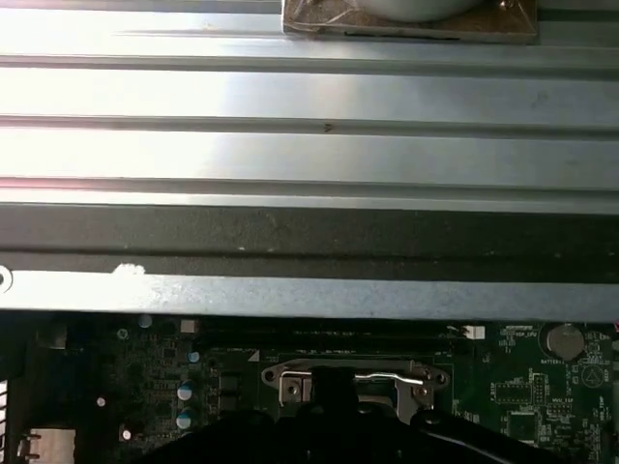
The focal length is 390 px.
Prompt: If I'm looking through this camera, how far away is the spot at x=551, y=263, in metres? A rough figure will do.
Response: around 0.07 metres

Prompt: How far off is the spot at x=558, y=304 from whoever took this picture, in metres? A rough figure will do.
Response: around 0.06 metres

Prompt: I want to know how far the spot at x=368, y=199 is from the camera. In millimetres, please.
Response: around 239 millimetres

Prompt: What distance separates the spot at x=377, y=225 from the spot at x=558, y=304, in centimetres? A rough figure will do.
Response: around 3 centimetres

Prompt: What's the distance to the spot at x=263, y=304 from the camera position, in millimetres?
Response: around 65 millimetres

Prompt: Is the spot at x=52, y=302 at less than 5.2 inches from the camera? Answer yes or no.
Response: yes

